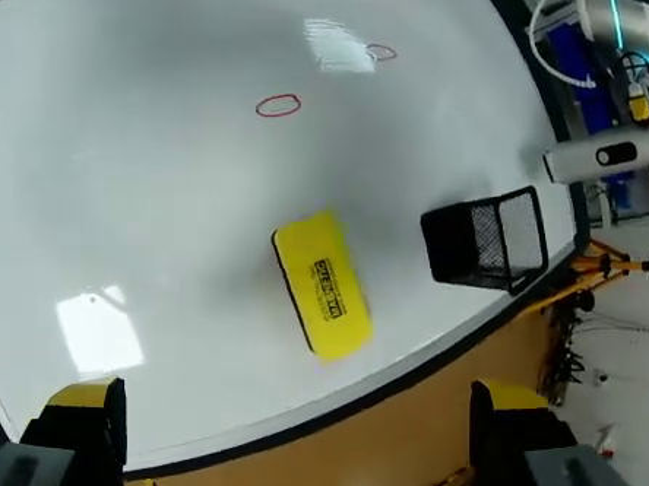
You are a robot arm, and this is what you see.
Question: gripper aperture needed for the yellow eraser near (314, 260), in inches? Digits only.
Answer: 2.0

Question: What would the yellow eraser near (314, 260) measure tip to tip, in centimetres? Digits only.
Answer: 11.1

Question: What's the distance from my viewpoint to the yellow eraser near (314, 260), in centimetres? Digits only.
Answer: 22.6

